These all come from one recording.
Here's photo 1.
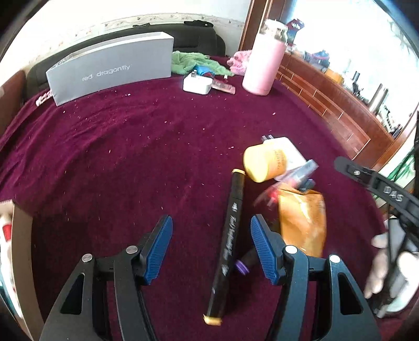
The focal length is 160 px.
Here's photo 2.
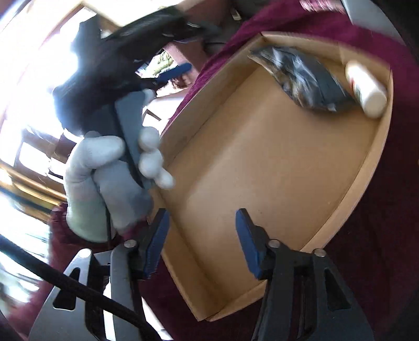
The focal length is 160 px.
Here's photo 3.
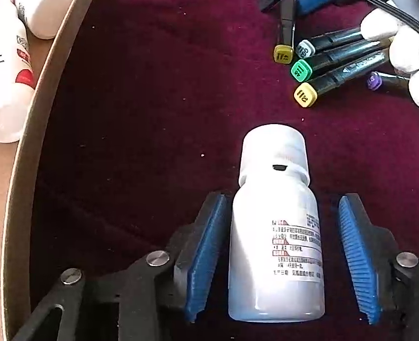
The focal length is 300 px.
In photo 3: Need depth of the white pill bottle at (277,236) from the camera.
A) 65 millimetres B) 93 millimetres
B) 93 millimetres
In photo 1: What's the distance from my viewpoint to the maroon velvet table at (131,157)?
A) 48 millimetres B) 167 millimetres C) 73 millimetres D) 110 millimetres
B) 167 millimetres
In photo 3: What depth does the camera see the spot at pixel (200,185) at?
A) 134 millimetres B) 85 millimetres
A) 134 millimetres
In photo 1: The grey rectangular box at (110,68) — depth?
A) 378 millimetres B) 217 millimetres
B) 217 millimetres
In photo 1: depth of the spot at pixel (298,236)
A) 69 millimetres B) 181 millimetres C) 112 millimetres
C) 112 millimetres
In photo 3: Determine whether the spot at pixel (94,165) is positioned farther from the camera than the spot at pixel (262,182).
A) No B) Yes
B) Yes
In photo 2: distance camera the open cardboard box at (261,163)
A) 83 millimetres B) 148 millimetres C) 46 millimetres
B) 148 millimetres
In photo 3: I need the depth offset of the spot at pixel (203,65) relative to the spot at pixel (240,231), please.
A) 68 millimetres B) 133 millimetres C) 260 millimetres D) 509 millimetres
A) 68 millimetres
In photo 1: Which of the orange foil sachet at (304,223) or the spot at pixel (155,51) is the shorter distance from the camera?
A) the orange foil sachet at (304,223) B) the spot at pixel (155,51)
A) the orange foil sachet at (304,223)
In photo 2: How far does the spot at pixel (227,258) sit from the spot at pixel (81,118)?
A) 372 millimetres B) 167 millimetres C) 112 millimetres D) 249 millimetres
B) 167 millimetres
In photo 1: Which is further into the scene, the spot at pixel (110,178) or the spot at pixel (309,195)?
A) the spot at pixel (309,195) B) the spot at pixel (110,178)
B) the spot at pixel (110,178)
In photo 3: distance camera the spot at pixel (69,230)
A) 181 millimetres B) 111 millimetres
B) 111 millimetres
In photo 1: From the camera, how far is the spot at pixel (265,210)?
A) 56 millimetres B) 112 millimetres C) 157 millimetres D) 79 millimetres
C) 157 millimetres
